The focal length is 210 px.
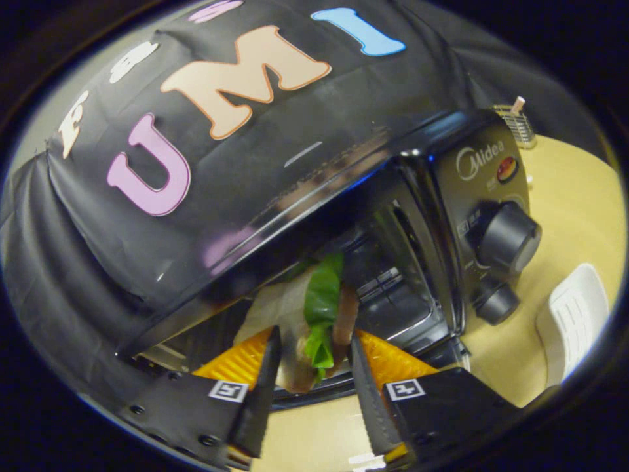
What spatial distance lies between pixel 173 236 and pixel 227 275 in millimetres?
656

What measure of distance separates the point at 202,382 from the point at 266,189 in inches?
21.20

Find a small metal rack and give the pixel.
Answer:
(515, 121)

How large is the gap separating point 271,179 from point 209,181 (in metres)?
0.17

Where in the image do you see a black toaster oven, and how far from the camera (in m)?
(418, 216), 0.071 m

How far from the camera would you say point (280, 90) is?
0.41 metres

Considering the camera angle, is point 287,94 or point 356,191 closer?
point 356,191

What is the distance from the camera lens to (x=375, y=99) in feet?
1.44

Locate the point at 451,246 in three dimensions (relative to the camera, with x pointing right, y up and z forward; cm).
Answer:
(5.6, -0.4, 7.5)

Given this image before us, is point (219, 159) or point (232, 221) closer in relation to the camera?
point (219, 159)

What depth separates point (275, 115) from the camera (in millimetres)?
442

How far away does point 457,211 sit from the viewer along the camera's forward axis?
0.07 metres

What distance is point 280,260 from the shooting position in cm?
7.1

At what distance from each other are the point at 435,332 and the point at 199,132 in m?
0.63

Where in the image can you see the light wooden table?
(575, 196)

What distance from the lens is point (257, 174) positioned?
522mm

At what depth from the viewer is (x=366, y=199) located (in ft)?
0.21

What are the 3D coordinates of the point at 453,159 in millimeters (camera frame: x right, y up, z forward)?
(45, 29, 56)

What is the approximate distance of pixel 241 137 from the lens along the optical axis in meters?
0.46

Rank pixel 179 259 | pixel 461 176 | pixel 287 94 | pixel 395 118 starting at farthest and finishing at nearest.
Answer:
pixel 179 259 > pixel 395 118 > pixel 287 94 > pixel 461 176
